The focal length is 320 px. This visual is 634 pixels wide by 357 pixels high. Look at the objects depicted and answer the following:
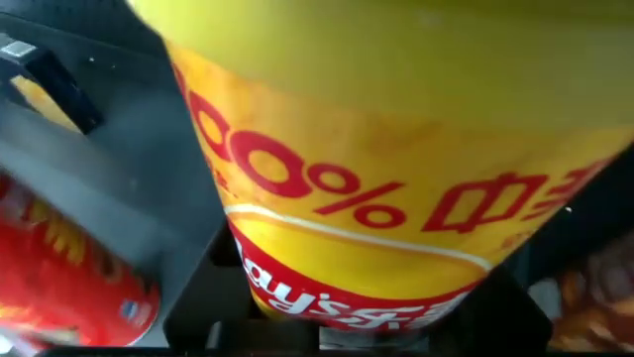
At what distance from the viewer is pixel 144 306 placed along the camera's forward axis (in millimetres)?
259

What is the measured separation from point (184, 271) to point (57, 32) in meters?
0.45

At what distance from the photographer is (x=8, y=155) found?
44.6cm

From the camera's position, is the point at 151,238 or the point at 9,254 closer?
the point at 9,254

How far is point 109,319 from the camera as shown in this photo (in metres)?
0.22

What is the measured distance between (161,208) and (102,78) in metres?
0.30

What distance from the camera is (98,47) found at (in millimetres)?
476

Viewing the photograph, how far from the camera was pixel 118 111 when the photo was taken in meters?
0.47

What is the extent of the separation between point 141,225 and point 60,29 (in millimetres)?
365

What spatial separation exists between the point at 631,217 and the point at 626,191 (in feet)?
0.10

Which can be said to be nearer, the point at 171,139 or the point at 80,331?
the point at 80,331

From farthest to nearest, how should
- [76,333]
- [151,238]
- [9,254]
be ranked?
[151,238] > [76,333] > [9,254]

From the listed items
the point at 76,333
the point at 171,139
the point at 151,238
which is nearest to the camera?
the point at 76,333

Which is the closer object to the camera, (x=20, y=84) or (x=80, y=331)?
(x=80, y=331)

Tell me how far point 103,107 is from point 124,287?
352mm

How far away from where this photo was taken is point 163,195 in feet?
1.24

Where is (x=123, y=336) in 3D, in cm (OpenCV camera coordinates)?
(-14.6, 12.0, 24.1)

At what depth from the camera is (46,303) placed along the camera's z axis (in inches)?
7.15

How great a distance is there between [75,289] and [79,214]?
216mm

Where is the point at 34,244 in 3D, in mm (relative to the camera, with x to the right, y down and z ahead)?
(-151, 36, 171)

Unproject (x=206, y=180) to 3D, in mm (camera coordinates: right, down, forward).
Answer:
(-132, 4, 388)

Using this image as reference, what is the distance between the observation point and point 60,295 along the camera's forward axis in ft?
0.62

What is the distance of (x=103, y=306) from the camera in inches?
8.57
